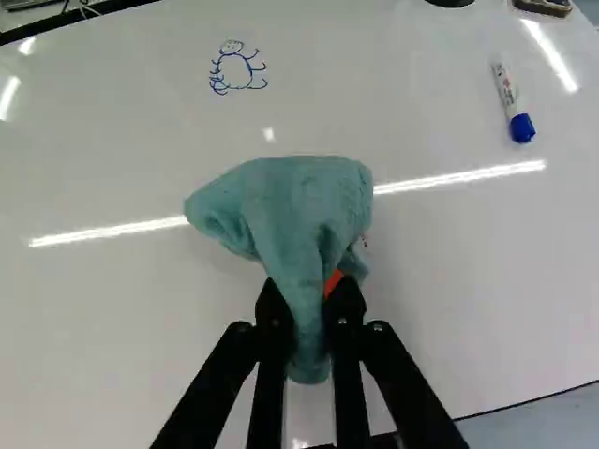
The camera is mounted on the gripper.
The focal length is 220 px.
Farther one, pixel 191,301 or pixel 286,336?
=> pixel 191,301
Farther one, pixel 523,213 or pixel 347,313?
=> pixel 523,213
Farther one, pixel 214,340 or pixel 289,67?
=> pixel 289,67
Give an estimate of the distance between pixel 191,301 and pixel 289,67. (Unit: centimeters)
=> 30.0 centimeters
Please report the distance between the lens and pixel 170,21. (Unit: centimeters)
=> 34.4 centimeters
